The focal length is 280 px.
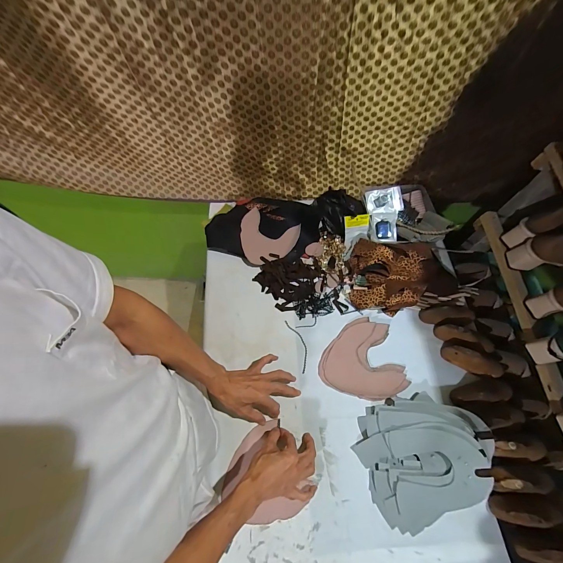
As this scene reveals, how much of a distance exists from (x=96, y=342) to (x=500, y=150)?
3.386ft

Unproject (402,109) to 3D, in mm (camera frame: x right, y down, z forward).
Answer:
(303, -432, 694)

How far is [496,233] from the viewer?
0.717 meters

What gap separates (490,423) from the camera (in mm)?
567

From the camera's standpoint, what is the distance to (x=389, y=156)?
822mm

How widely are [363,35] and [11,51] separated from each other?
0.750 meters

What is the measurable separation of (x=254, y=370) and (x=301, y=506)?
0.272 metres

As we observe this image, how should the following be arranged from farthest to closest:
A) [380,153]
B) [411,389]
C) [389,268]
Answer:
[380,153] > [389,268] > [411,389]

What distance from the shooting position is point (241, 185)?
93.4 centimetres

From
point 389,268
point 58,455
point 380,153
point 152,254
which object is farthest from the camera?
point 152,254

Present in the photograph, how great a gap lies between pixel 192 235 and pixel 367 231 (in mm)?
798

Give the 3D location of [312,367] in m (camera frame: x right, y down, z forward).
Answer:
(0.072, 0.201, 0.648)

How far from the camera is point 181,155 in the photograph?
835 millimetres

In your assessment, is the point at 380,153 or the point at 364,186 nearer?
the point at 380,153

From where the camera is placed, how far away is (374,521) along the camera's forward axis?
53.3 cm

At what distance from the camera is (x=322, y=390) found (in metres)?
0.628

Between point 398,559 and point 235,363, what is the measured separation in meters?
0.469

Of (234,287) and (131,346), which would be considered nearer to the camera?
(131,346)

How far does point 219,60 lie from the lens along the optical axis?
60.5 cm

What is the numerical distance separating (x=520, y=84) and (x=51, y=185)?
4.360ft

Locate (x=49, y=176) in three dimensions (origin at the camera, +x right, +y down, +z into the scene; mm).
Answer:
(-731, -332, 870)

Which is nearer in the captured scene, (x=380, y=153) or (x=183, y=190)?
(x=380, y=153)

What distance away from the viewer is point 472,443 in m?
0.515
